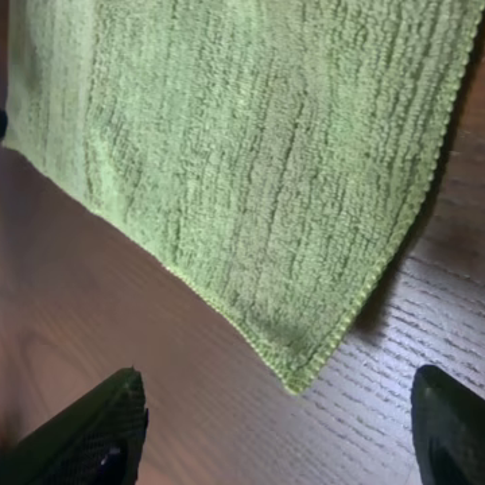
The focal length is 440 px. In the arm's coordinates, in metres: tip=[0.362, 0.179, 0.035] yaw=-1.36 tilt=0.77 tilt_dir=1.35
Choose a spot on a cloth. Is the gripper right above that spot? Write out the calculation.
Cloth: pixel (232, 120)
Spot straight below the gripper: (379, 341)
Offset right in the picture ≈ -0.062 m
Offset up in the picture ≈ 0.069 m
Picture right, in the arm's axes = (cos(yaw), sin(yaw)) = (cos(-1.36), sin(-1.36)) = (0.209, -0.978)
Picture up, in the arm's axes = (-sin(yaw), cos(yaw)) = (0.978, 0.209)
Move = offset right · picture right + offset up · picture up = -0.062 · (0.209, -0.978) + 0.069 · (0.978, 0.209) = (0.055, 0.075) m
Target = tip + move = (0.362, 0.179) + (0.055, 0.075) = (0.417, 0.254) m
Length of the move = √(0.055² + 0.075²) = 0.093 m
Lined up (within 0.02 m)? 0.093 ≥ 0.02, so no
